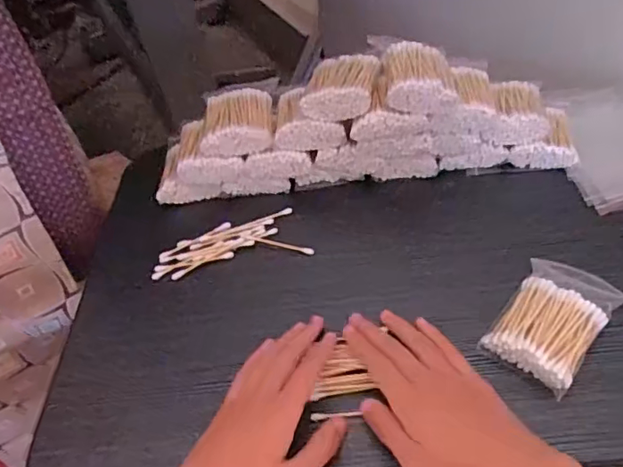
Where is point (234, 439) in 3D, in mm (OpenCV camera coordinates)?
(-49, 133, 356)

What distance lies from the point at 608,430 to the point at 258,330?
0.304m

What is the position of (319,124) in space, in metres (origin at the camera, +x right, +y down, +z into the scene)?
(0.008, -0.099, 0.496)

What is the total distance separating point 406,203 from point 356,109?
4.65 inches

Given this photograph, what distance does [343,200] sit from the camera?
21.13 inches

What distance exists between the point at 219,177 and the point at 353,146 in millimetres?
130

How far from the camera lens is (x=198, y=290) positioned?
50.1cm

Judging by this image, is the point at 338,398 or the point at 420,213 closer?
the point at 338,398

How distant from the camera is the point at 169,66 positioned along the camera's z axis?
1.089m

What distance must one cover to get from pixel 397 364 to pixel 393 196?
0.211 metres

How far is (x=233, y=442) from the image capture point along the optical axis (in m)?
0.355

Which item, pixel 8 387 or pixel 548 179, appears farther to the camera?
pixel 8 387

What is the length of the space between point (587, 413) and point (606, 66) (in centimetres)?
51.3

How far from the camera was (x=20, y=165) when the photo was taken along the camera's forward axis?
0.504m

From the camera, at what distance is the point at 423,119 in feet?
1.552

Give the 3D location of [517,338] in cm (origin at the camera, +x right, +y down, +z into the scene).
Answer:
(14.7, 7.5, 38.0)

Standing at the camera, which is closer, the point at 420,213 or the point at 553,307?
the point at 553,307

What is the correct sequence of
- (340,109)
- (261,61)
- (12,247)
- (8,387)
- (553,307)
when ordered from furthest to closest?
(261,61), (8,387), (12,247), (340,109), (553,307)

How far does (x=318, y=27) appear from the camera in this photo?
1.282 m

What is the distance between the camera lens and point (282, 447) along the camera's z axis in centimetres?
35.0

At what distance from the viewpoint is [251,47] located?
68.41 inches

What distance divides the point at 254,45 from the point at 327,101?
135.8cm

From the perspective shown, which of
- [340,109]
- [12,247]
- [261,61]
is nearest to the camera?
[340,109]
